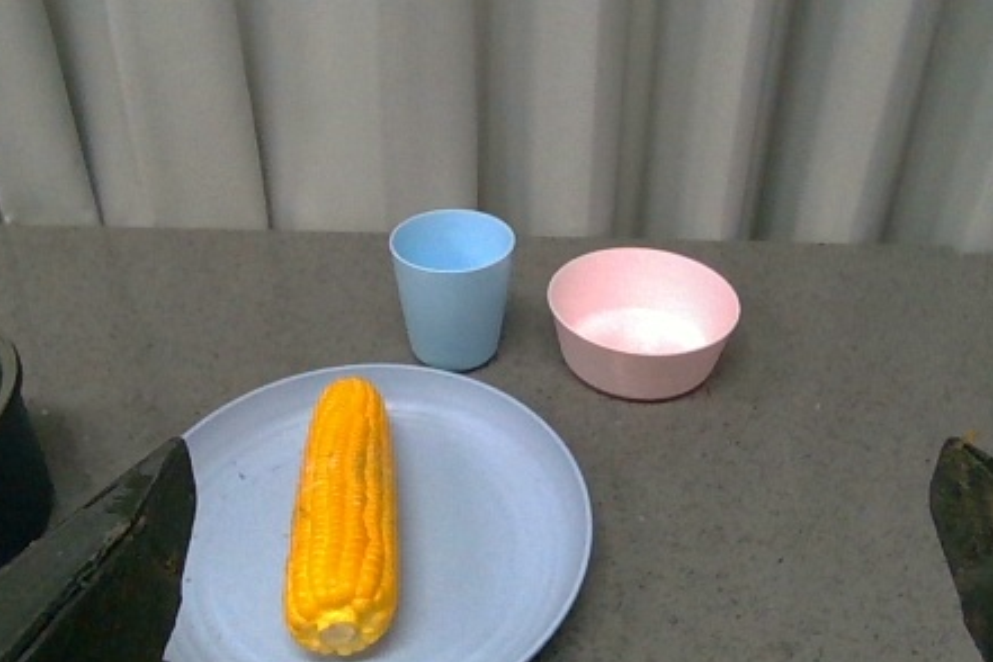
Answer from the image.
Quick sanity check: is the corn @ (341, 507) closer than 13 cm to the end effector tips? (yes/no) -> no
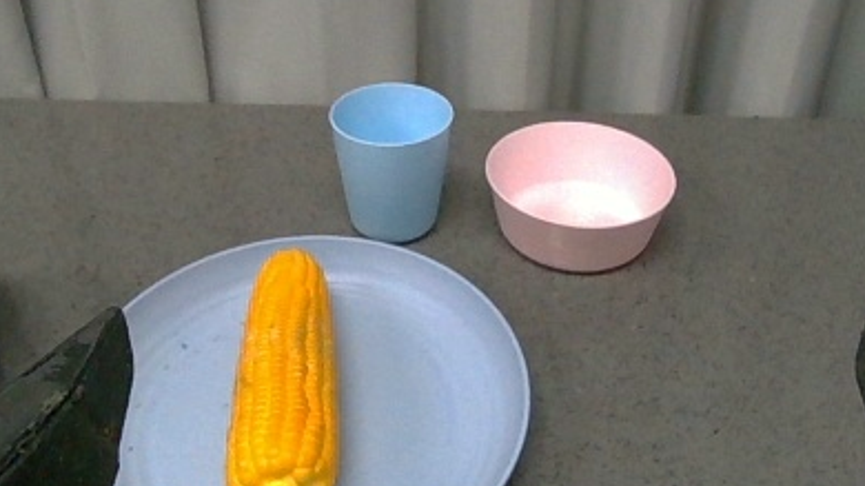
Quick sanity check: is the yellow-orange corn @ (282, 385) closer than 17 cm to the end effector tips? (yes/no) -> no
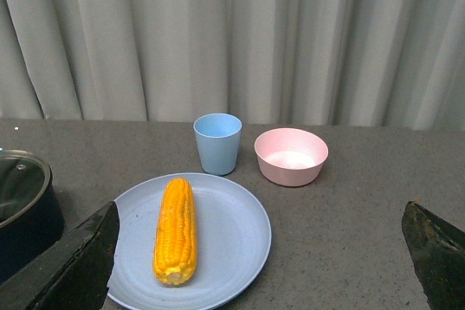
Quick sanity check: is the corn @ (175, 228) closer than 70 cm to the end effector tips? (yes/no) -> yes
